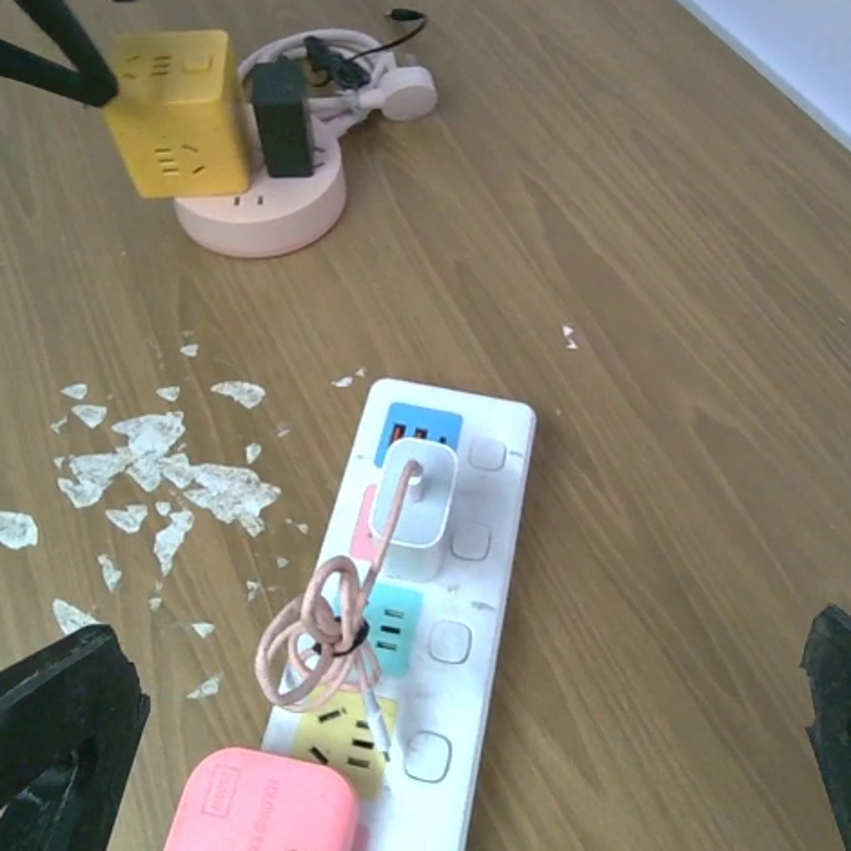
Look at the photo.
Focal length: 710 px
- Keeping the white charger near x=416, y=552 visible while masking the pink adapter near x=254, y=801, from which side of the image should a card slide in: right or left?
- left
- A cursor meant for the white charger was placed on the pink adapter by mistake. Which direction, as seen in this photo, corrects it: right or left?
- right
